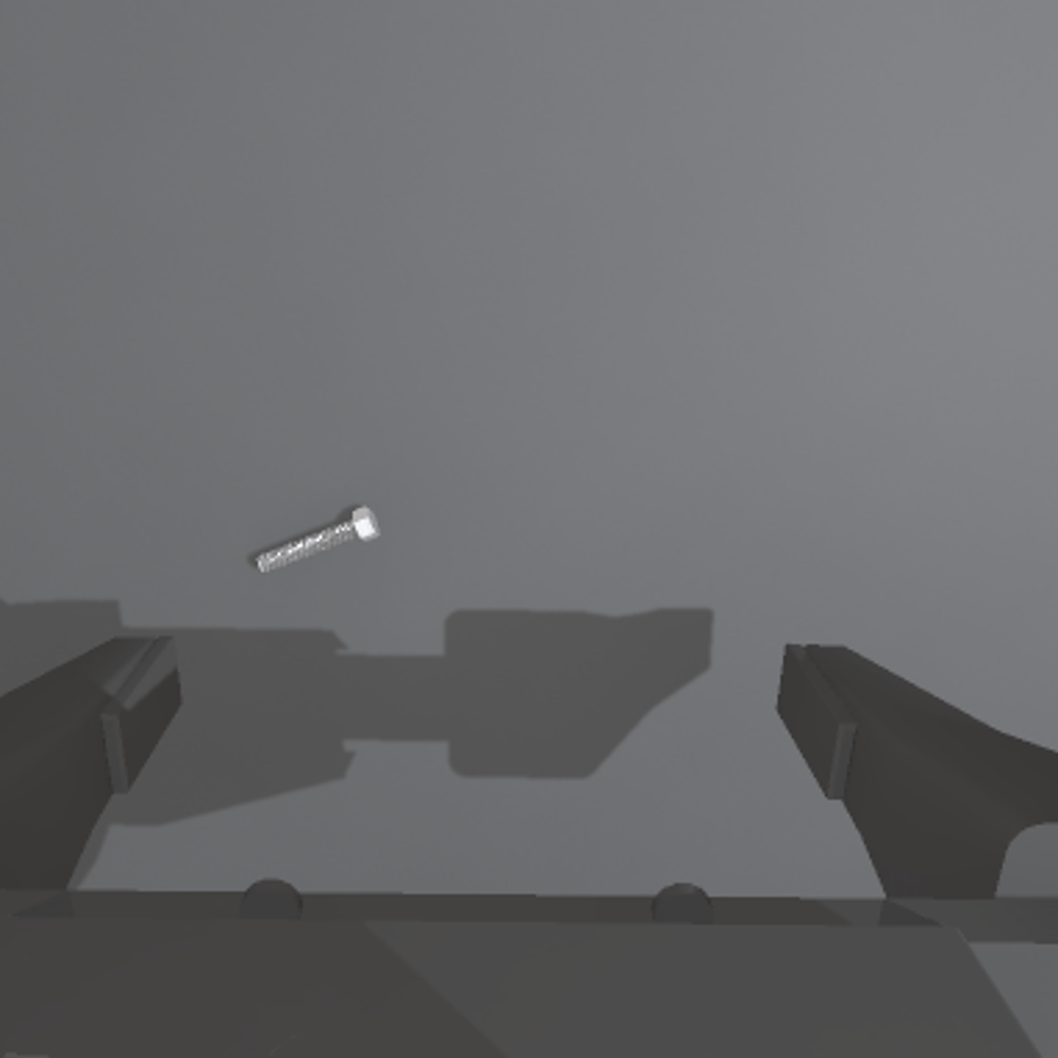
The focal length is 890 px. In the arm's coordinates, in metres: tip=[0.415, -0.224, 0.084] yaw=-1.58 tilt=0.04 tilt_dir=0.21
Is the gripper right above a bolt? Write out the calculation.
Bolt: pixel (323, 540)
Spot straight below the gripper: (481, 618)
Offset right in the picture ≈ -0.026 m
Offset up in the picture ≈ 0.015 m
Picture right, in the arm's axes = (cos(yaw), sin(yaw)) = (cos(-1.58), sin(-1.58)) = (-0.009, -1.000)
Picture up, in the arm's axes = (-sin(yaw), cos(yaw)) = (1.000, -0.009)
Move = offset right * picture right + offset up * picture up = -0.026 * (-0.009, -1.000) + 0.015 * (1.000, -0.009) = (0.015, 0.026) m
New position = tip + move = (0.415, -0.224) + (0.015, 0.026) = (0.430, -0.198) m
Length of the move = sqrt(0.015^2 + 0.026^2) = 0.030 m
Lined up (within 0.02 m)? 0.030 >= 0.02, so no
